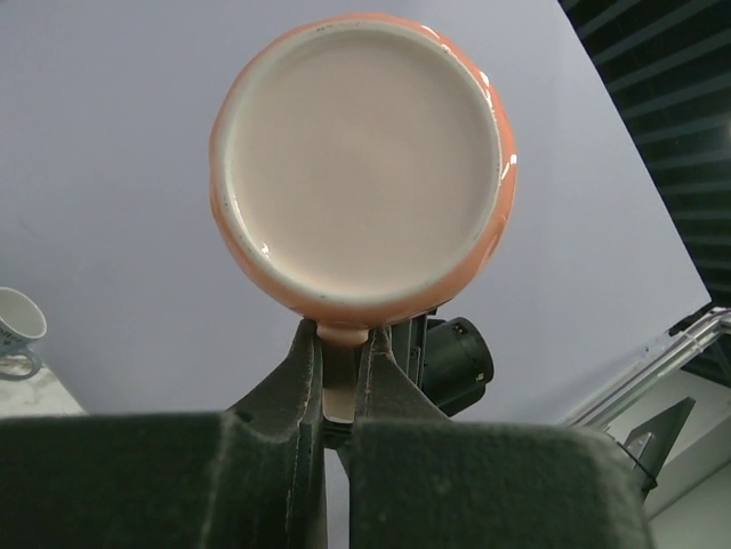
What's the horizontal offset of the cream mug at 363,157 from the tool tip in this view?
right: 0.005 m

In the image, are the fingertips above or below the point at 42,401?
above

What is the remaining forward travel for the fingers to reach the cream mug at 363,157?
0.020 m

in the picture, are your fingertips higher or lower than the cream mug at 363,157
lower

